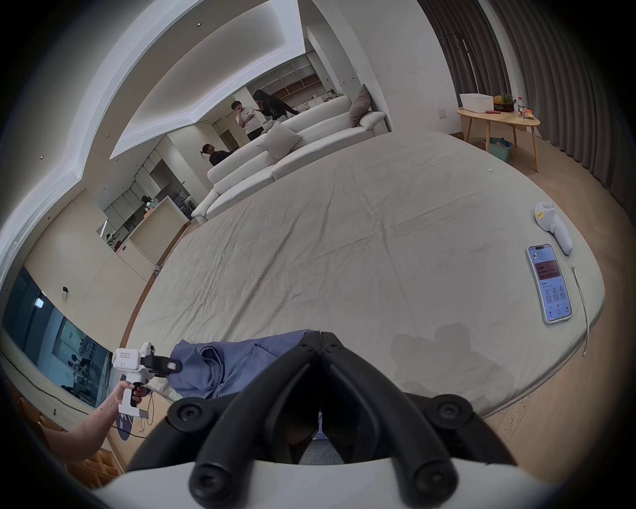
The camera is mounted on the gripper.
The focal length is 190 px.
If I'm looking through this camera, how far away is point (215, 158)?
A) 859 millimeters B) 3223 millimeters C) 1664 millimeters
B
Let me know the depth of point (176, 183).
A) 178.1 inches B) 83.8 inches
A
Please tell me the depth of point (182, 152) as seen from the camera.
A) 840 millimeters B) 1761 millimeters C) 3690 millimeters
C
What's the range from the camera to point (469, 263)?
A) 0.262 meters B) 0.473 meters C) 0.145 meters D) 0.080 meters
A
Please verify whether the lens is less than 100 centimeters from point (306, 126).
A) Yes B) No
B
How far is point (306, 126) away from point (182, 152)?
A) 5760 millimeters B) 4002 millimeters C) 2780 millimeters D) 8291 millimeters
B
